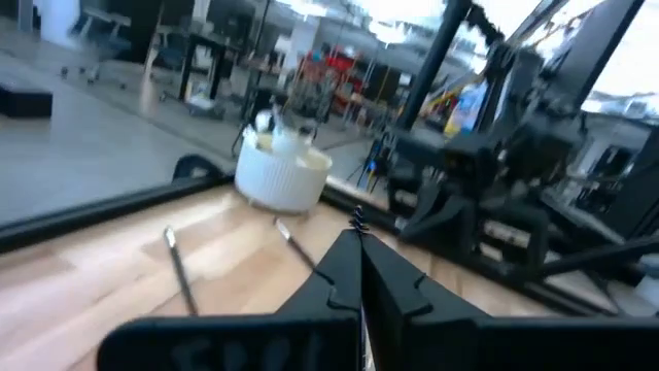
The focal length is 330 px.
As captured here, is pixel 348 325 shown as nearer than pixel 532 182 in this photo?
Yes

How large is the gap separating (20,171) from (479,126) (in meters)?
2.39

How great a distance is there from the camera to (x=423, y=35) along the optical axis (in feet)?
14.51

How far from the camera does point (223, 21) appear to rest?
3.76m

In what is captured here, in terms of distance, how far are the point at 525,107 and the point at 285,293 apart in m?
0.42

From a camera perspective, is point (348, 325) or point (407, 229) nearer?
point (348, 325)

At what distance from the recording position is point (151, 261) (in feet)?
1.08

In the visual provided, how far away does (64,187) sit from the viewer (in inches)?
73.61

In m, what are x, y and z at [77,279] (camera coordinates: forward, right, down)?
(0.278, -0.215, 0.077)

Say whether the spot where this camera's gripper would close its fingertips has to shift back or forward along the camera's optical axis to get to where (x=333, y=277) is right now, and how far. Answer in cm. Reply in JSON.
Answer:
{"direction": "back", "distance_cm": 3.6}

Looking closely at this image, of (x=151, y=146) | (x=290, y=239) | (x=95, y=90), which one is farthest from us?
(x=95, y=90)

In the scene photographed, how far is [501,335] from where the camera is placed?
0.119 feet

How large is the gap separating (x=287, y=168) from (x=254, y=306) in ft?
0.72

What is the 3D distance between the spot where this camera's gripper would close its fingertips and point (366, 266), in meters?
0.03

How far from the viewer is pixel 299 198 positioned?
20.56 inches

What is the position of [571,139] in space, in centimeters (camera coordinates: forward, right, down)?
(34.3, 24.9, -5.1)

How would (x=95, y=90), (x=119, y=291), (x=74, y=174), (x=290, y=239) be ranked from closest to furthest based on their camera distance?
(x=119, y=291) → (x=290, y=239) → (x=74, y=174) → (x=95, y=90)

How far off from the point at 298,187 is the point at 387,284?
44.4 centimetres

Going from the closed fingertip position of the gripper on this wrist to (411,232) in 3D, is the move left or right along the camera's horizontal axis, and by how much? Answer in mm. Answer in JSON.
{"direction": "right", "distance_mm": 69}

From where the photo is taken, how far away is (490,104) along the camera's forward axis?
0.57 metres

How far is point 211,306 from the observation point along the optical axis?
30.4 cm

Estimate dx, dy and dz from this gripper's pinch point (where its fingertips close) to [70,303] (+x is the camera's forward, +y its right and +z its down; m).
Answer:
(0.146, -0.213, 0.070)

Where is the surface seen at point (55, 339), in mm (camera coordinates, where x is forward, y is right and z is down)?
(227, -191, 104)

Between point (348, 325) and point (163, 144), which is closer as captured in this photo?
point (348, 325)

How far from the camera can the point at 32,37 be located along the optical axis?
4879mm

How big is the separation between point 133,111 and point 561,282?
3964mm

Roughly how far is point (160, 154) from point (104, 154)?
408 millimetres
